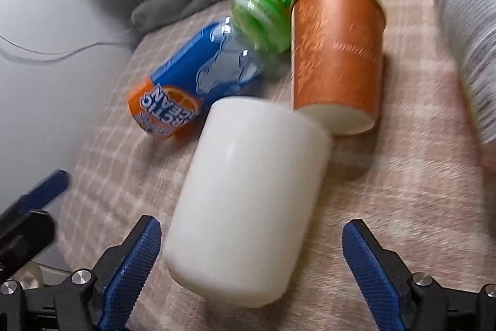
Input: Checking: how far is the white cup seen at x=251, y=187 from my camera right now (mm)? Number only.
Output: 115
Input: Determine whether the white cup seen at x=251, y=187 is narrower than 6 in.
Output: Yes
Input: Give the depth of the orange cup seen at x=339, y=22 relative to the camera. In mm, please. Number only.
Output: 137
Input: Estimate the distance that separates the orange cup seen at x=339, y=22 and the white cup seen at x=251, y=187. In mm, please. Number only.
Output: 100
